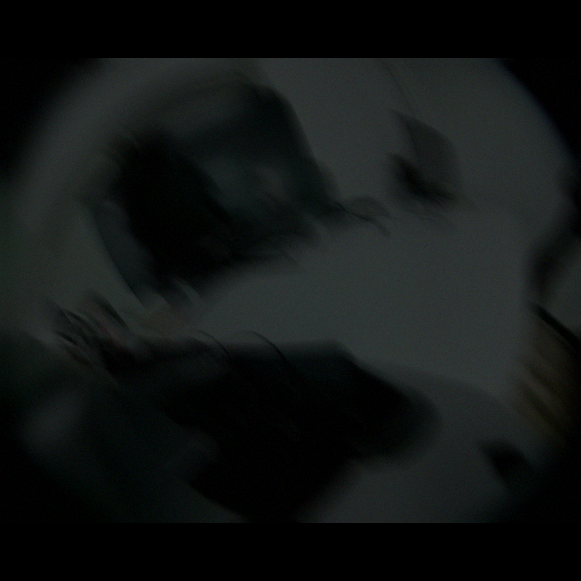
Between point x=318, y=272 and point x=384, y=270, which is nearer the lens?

Point x=384, y=270.

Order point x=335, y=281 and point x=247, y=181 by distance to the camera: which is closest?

Point x=335, y=281.

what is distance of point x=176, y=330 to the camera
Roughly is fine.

25 cm.

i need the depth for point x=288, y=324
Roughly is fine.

17 cm.

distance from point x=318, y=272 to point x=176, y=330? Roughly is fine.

34 cm.

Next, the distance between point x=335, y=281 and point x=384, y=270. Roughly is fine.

8 cm.

